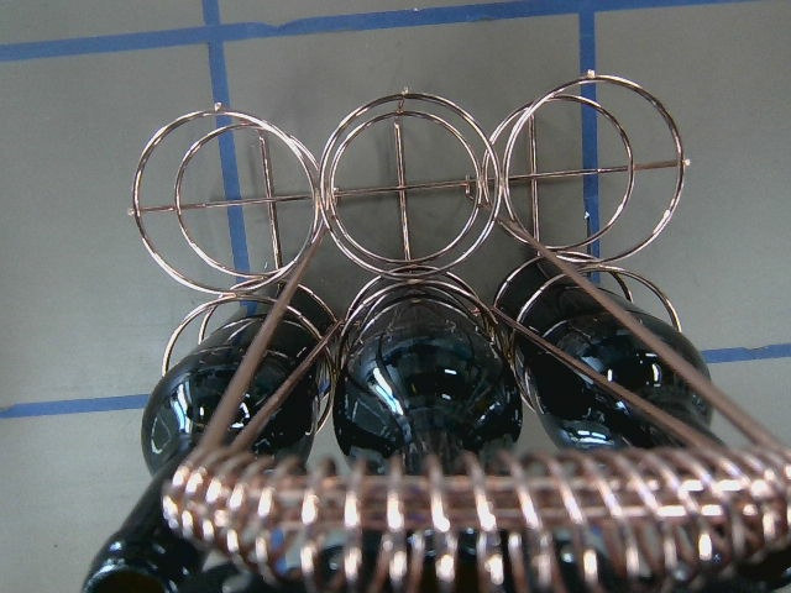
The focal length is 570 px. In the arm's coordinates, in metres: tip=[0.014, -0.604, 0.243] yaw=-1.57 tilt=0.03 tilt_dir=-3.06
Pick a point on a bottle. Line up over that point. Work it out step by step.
Bottle: at (581, 414)
Spot straight below the gripper: (415, 335)
Offset right in the image ≈ 0.065 m
Offset up in the image ≈ -0.002 m
Image right, in the arm's axes = (cos(yaw), sin(yaw)) = (cos(-1.57), sin(-1.57)) = (0.001, -1.000)
Image up, in the arm's axes = (-sin(yaw), cos(yaw)) = (1.000, 0.001)
Move = offset right × image right + offset up × image up = 0.065 × (0.001, -1.000) + (-0.002) × (1.000, 0.001) = (-0.002, -0.065) m
New position = tip + move = (0.014, -0.604) + (-0.002, -0.065) = (0.012, -0.669) m
Distance to move = √((-0.002)² + (-0.065)²) = 0.065 m
Already lined up (within 0.02 m)? 0.065 ≥ 0.02, so no
